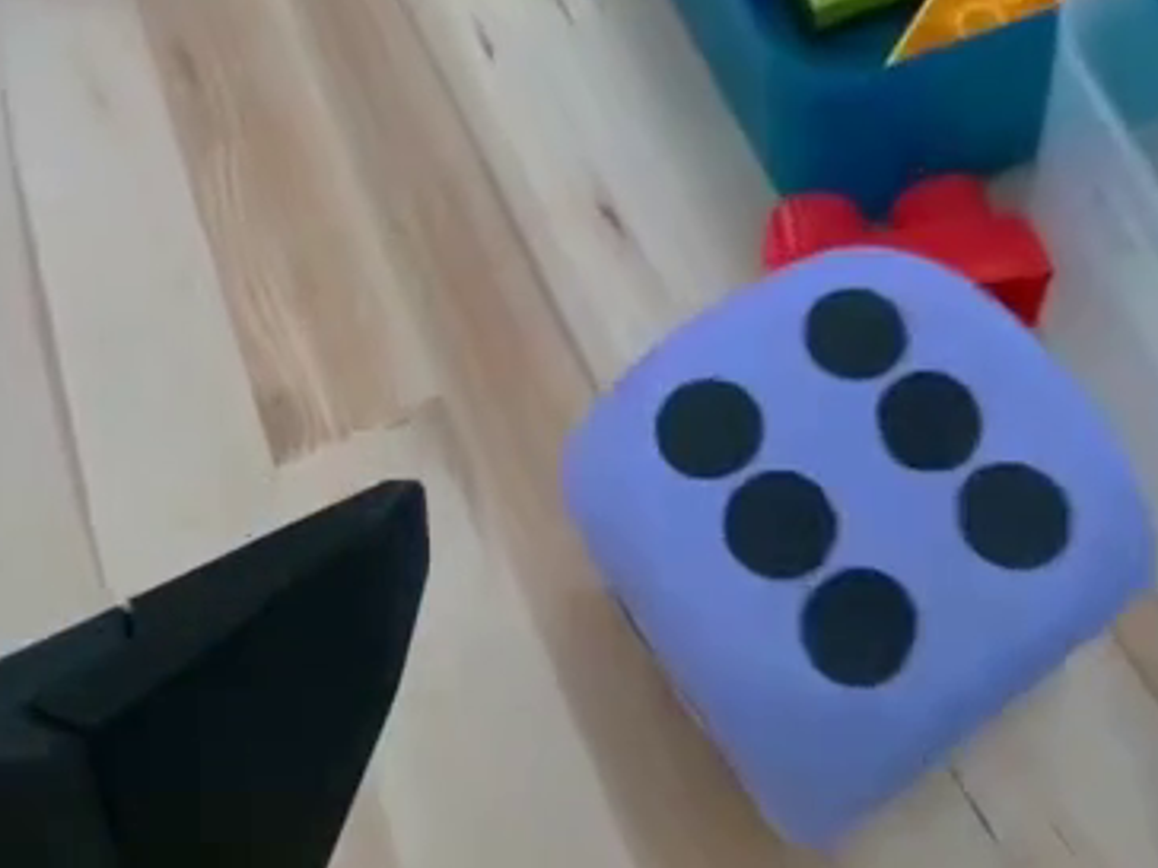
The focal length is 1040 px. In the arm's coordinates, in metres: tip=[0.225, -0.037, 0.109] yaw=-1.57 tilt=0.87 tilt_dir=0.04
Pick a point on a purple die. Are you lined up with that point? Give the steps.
Purple die: pixel (854, 494)
Spot straight below the gripper: (798, 630)
Gap right in the image ≈ 0.009 m
Gap up in the image ≈ 0.021 m
Image right, in the arm's axes = (cos(yaw), sin(yaw)) = (cos(-1.57), sin(-1.57)) = (0.001, -1.000)
Image up, in the arm's axes = (-sin(yaw), cos(yaw)) = (1.000, 0.001)
Move = gap right × image right + gap up × image up = 0.009 × (0.001, -1.000) + 0.021 × (1.000, 0.001) = (0.021, -0.009) m
Goal = tip + move = (0.225, -0.037) + (0.021, -0.009) = (0.246, -0.046) m
Distance to move = √(0.021² + (-0.009)²) = 0.023 m
Lined up (within 0.02 m)? 0.023 ≥ 0.02, so no
